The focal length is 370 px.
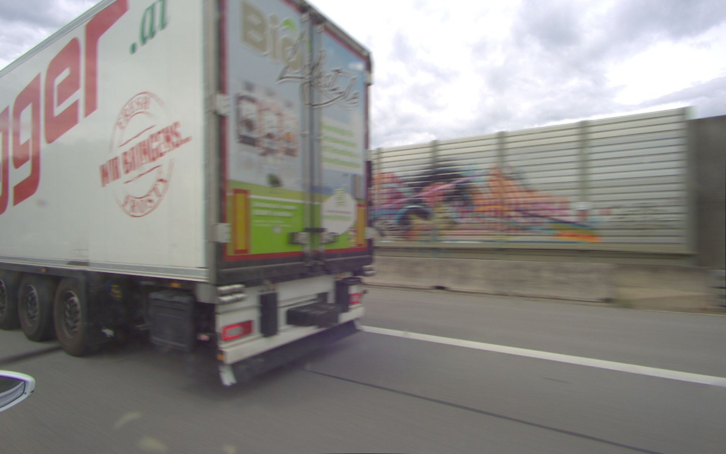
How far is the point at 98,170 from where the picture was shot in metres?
4.09

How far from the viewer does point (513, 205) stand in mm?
10254

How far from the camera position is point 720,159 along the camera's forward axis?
29.1ft

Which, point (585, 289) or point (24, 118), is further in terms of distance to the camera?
point (585, 289)

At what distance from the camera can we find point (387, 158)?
3.86m

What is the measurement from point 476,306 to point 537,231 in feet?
11.0

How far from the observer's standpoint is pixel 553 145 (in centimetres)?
979

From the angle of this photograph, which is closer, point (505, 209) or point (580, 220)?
point (580, 220)

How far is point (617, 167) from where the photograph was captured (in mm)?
9044

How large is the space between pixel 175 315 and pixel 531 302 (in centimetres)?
733

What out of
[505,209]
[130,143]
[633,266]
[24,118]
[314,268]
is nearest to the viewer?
[314,268]

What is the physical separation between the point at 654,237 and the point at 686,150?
1955 millimetres

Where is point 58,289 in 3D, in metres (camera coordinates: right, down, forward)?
(-3.99, 0.70, 4.87)

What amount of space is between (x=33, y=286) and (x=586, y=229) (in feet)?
36.5

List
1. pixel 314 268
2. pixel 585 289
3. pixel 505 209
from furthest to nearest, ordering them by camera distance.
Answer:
pixel 505 209
pixel 585 289
pixel 314 268

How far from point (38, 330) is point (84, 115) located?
127 inches

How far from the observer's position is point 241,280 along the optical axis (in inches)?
114

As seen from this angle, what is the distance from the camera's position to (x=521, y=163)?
1020 cm

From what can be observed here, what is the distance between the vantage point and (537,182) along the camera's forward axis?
9943 millimetres

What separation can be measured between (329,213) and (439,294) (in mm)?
7290

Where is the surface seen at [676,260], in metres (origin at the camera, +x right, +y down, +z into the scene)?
(7.09, 0.58, 8.42)

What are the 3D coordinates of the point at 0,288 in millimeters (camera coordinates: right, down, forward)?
(-5836, 851, 5978)

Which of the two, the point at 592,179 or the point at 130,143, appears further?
the point at 592,179
